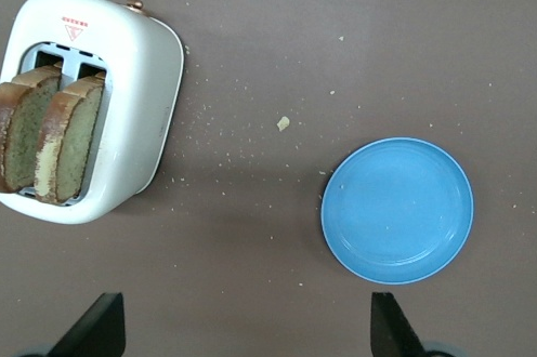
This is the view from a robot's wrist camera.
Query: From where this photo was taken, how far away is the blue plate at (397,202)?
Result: 55.8 cm
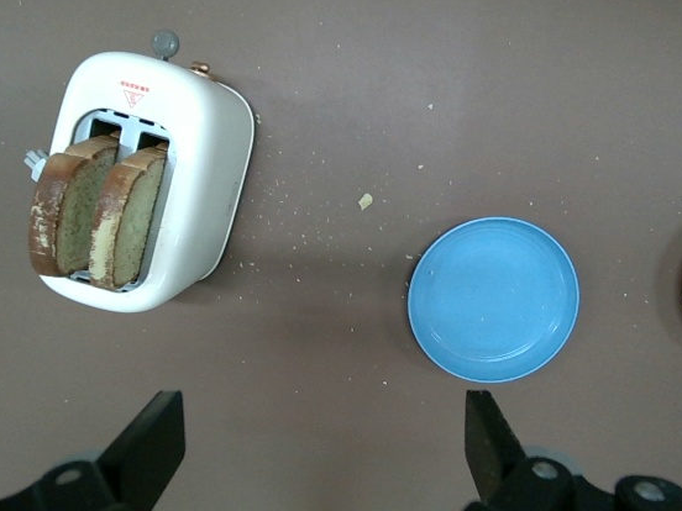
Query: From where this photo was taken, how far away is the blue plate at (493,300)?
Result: 56.8 cm
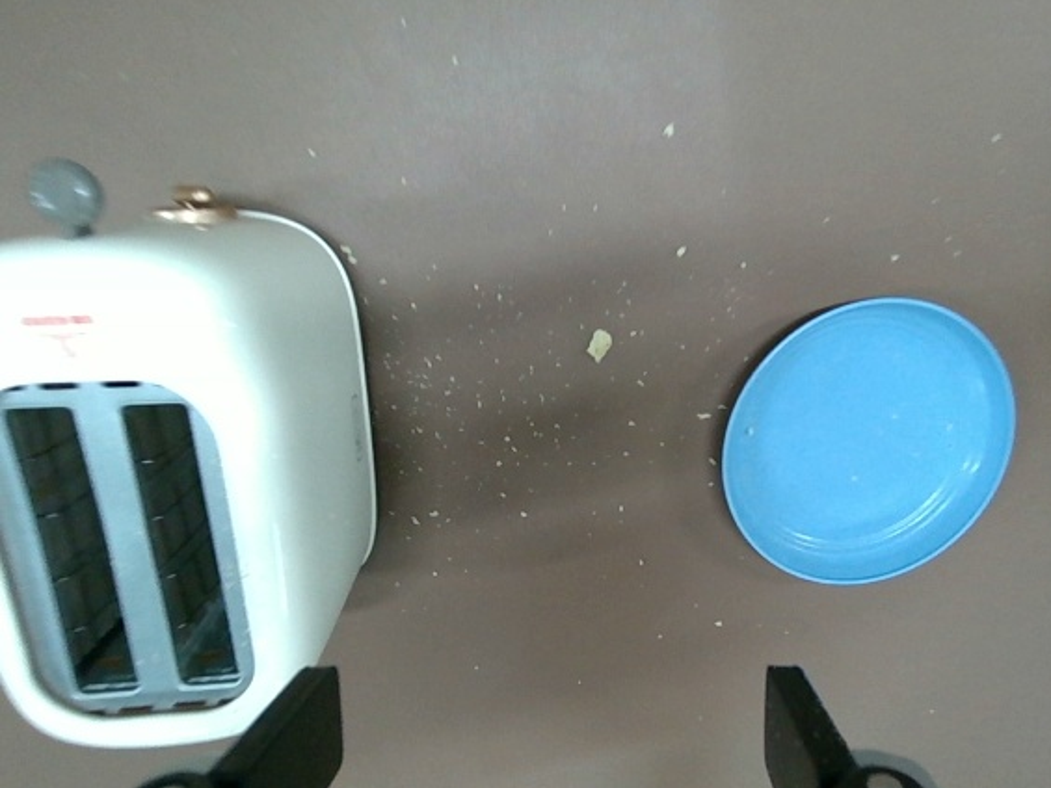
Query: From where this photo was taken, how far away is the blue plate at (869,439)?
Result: 48.2 cm
